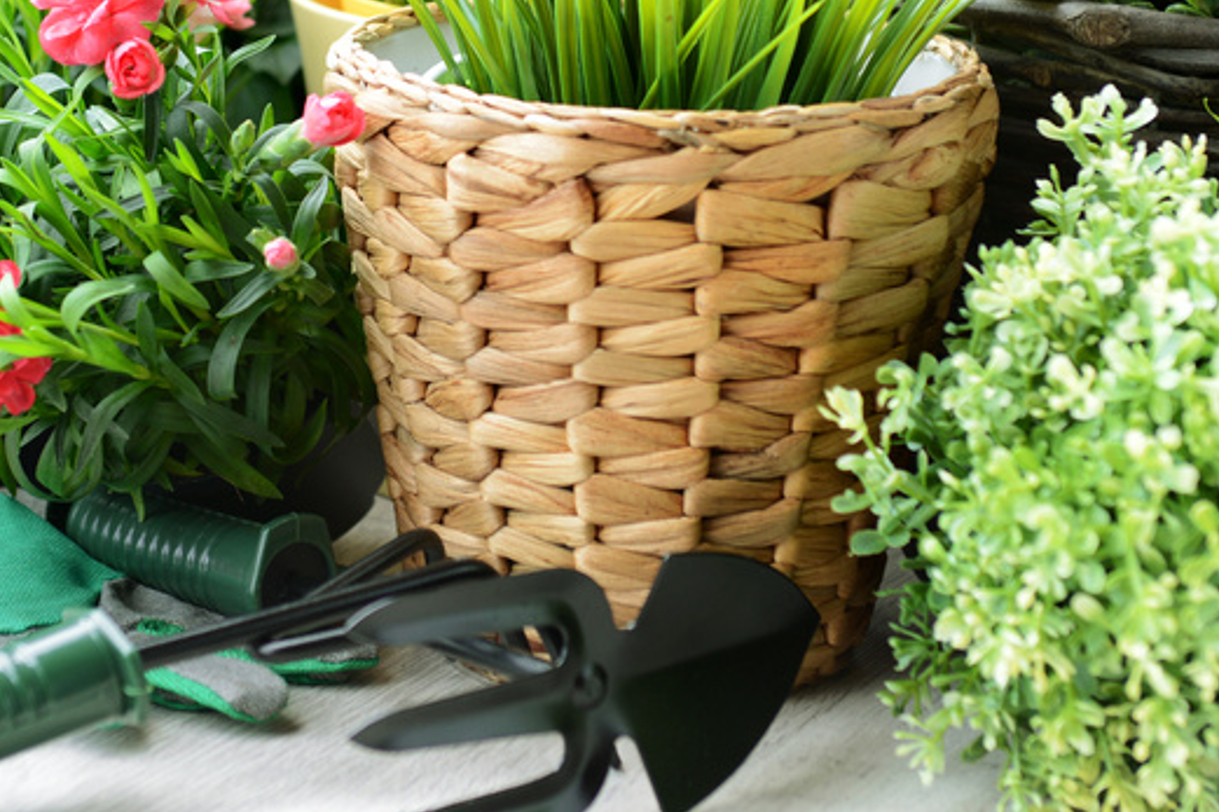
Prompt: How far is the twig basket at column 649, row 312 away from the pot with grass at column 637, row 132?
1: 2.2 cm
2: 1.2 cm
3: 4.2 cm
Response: 3

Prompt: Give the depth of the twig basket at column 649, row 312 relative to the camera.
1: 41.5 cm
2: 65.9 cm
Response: 2

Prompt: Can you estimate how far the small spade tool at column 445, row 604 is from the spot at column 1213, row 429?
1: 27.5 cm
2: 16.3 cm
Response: 2

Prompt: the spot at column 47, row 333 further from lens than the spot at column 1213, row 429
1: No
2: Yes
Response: 2

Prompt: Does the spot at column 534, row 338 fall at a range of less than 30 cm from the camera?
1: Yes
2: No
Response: 2

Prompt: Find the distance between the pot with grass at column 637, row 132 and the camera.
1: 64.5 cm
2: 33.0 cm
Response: 1

